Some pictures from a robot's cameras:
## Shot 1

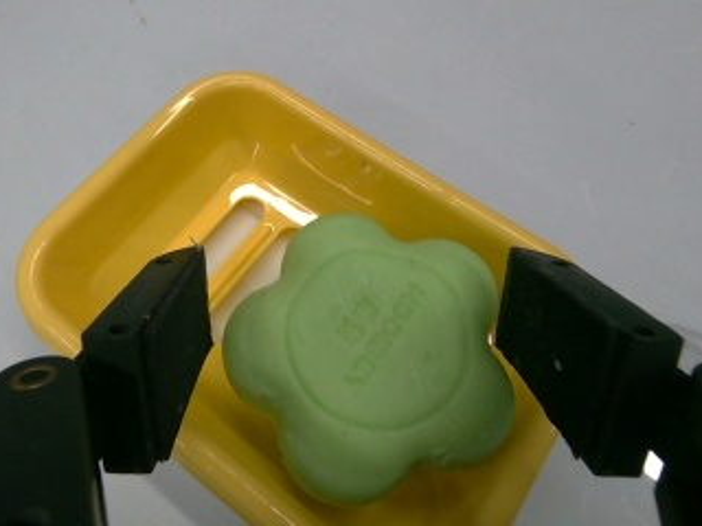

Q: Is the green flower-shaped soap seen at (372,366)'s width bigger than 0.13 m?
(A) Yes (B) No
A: (B)
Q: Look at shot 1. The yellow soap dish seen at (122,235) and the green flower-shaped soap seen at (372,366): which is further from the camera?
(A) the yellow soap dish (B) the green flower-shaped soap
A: (A)
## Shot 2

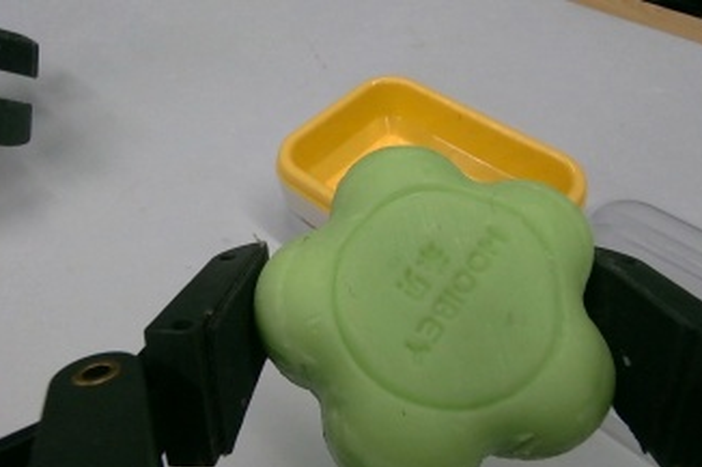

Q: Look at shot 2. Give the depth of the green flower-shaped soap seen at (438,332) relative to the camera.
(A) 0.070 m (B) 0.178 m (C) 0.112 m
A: (A)
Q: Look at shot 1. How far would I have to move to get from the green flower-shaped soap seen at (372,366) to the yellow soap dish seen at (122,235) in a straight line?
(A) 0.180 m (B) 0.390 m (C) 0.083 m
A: (C)
